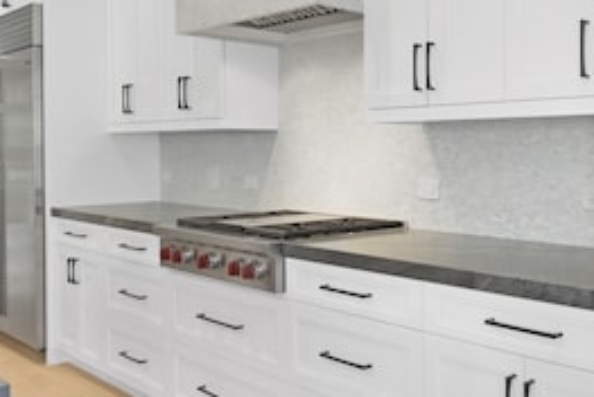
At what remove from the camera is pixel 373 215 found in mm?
3385

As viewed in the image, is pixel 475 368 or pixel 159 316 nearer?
pixel 475 368

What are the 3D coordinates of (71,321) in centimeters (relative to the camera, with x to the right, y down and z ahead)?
(-123, 69, 473)

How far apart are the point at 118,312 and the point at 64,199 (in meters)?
1.01

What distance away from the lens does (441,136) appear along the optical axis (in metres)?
3.01

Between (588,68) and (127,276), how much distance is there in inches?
105

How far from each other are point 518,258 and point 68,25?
11.2ft

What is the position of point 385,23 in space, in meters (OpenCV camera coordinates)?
(0.33, -0.65, 2.80)

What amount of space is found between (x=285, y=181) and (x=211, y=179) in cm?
78

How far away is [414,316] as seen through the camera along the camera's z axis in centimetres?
227

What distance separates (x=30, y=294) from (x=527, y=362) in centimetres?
374

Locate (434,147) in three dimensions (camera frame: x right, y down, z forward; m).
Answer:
(0.56, -0.21, 3.05)

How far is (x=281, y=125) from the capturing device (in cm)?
397

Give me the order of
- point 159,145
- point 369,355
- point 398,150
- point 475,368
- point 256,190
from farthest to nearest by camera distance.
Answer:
point 159,145 > point 256,190 > point 398,150 > point 369,355 > point 475,368

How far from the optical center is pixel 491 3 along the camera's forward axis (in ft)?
7.73

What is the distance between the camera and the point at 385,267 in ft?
7.73

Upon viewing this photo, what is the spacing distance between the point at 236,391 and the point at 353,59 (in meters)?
1.50

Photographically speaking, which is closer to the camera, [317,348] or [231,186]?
[317,348]

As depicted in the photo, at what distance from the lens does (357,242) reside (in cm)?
276

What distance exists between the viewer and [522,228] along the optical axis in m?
2.68

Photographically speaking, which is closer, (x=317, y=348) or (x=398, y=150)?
(x=317, y=348)

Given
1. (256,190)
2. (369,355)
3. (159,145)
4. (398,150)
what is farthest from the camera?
(159,145)

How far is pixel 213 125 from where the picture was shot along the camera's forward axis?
3.95m
